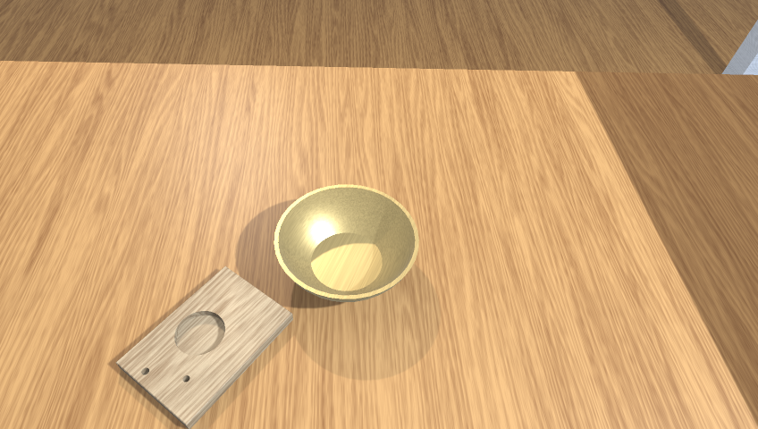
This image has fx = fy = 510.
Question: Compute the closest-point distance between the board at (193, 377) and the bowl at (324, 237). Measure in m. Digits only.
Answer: 0.02

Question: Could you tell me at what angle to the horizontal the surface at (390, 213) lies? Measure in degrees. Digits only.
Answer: 64

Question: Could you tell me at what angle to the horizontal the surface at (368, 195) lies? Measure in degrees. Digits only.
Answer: 69

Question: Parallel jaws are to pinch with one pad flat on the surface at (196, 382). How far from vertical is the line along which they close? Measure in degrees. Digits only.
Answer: 0

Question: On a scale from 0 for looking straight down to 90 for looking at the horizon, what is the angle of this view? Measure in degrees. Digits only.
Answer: 41

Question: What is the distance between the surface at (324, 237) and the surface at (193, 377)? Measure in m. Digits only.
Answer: 0.14

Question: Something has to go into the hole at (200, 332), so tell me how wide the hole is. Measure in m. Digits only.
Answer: 0.03

